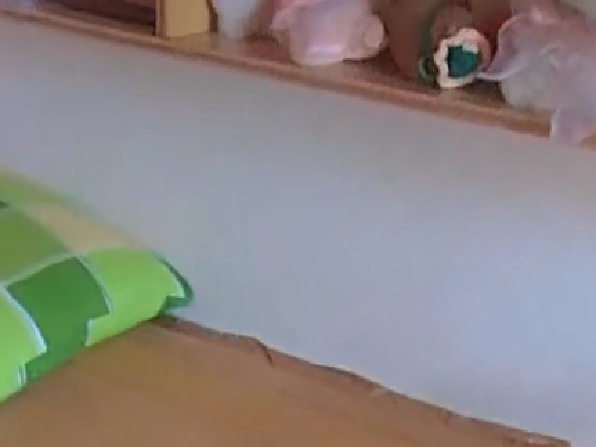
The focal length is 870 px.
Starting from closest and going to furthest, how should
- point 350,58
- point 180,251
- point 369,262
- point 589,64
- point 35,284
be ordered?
point 589,64
point 350,58
point 35,284
point 369,262
point 180,251

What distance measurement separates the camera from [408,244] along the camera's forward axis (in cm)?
104.1

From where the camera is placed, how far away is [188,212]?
1.179 metres

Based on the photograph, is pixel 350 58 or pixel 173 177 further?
pixel 173 177

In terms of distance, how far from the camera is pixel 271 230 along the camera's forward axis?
1156 millimetres

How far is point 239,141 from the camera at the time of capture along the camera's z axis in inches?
40.15

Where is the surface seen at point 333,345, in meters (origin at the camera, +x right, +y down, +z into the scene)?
(0.051, 0.173, 1.231)

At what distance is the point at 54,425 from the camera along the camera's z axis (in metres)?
0.907

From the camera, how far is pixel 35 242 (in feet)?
3.464

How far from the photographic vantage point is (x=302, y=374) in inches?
41.03

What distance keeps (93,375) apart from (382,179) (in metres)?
0.401

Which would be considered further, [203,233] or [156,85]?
[203,233]

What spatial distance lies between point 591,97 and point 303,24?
319 millimetres

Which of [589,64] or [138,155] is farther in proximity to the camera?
[138,155]

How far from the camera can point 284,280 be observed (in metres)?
1.226

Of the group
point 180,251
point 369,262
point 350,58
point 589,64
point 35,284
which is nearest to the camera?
point 589,64

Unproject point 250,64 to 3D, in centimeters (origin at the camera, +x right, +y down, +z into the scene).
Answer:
(-4.3, -14.9, 82.9)

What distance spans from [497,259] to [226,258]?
1.333 ft

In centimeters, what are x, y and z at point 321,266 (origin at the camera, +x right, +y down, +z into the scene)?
(3.1, 5.7, 115.0)

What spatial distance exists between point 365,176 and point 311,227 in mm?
156

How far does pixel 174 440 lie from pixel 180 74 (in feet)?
1.251

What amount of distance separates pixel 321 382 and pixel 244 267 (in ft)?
0.931

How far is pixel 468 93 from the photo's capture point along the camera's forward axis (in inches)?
31.35
